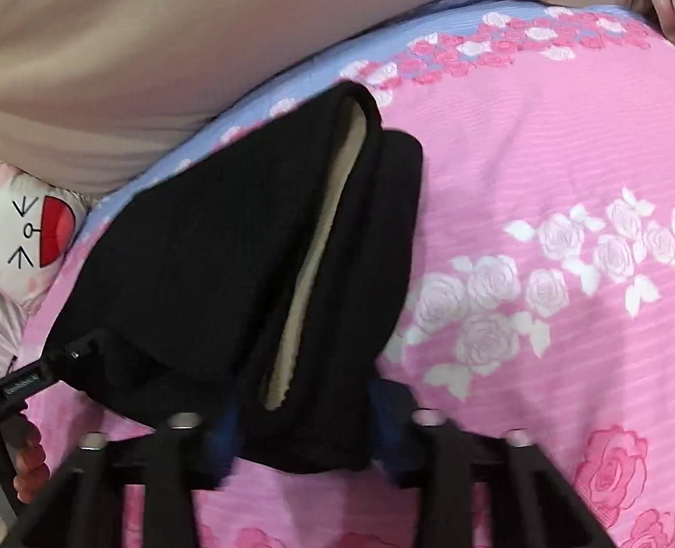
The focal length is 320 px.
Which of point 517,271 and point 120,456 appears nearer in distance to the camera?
point 120,456

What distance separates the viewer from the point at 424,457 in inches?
2.79

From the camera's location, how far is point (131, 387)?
16.3 centimetres

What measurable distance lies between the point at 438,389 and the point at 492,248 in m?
0.065

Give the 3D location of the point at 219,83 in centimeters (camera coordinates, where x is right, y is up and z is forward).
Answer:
(-15.7, 26.8, 36.4)

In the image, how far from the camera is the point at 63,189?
58.7 centimetres

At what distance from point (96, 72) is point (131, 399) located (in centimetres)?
42.5

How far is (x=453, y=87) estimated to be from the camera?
0.215m

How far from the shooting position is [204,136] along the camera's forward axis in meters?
0.449

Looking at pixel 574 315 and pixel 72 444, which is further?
pixel 72 444

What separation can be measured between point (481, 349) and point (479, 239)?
0.052 metres

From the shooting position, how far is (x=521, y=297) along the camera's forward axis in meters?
0.112

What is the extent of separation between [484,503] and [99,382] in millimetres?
245

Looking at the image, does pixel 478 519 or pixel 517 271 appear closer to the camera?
pixel 478 519

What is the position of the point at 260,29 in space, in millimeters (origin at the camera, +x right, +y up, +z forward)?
(-83, 292, 289)

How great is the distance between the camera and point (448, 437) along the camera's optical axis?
0.072 m

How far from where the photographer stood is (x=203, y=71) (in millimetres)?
330
